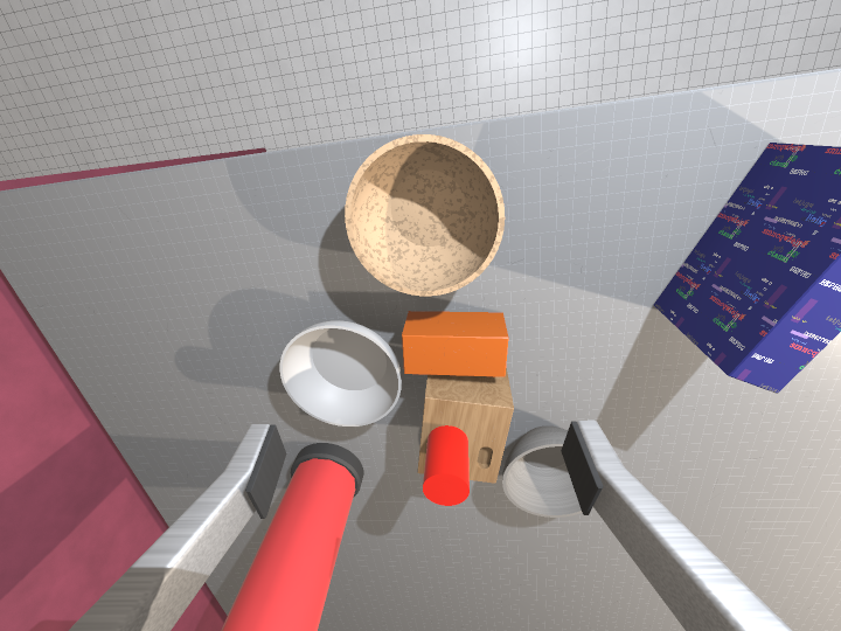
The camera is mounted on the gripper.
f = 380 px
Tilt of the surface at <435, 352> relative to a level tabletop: 0 degrees
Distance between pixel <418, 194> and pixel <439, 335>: 121 millimeters
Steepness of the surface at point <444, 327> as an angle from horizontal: 90 degrees
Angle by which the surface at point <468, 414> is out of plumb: 90 degrees
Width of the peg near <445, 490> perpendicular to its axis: 38 millimeters
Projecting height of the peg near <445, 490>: 54 millimeters
